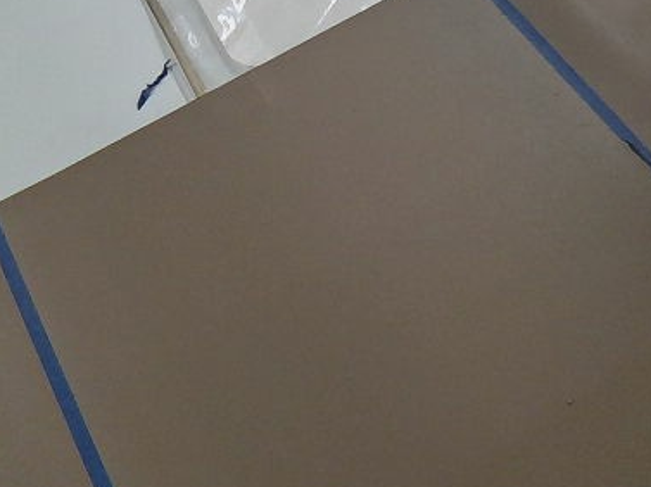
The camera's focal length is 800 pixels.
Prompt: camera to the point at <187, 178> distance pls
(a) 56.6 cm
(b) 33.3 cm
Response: a

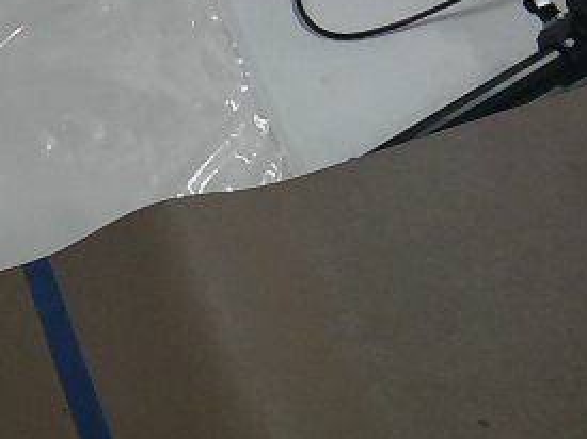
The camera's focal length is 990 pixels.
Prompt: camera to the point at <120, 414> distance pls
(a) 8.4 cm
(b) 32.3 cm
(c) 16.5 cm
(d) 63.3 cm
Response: b

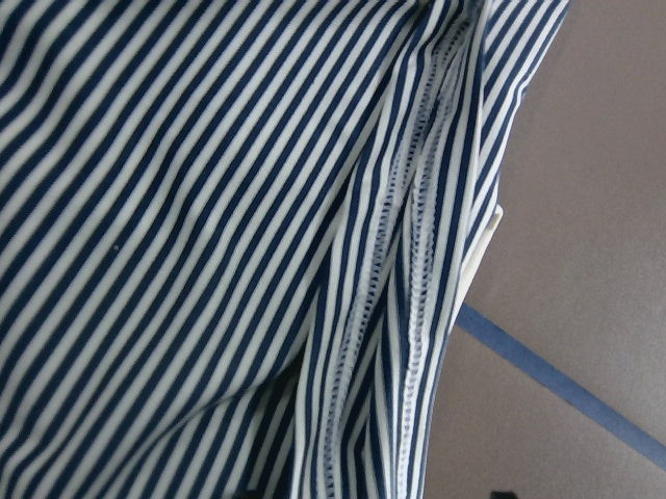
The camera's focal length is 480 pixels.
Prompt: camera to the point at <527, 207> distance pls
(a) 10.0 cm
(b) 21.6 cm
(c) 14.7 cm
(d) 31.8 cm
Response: b

